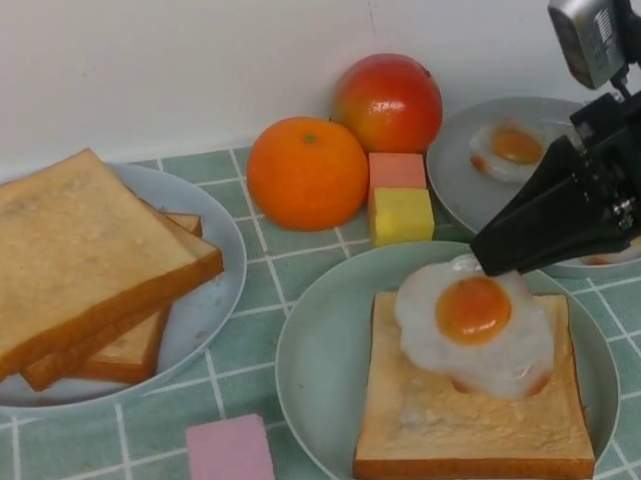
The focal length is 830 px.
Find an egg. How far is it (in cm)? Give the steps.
Pixel: (476, 326)
Endpoints: (396, 296), (554, 353)
Apparent span = √((554 − 396)² + (353 − 296)²) = 168 px
True span ≈ 8.8 cm
Distance = focal length × true span / apparent span = 830 × 8.8 / 168 = 43.5 cm
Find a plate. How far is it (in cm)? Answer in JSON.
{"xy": [318, 371], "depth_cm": 47.2}
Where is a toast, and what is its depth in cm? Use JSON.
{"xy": [467, 427], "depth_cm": 40.2}
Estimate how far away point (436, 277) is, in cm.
45.0
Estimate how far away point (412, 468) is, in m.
0.395
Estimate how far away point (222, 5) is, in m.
0.523
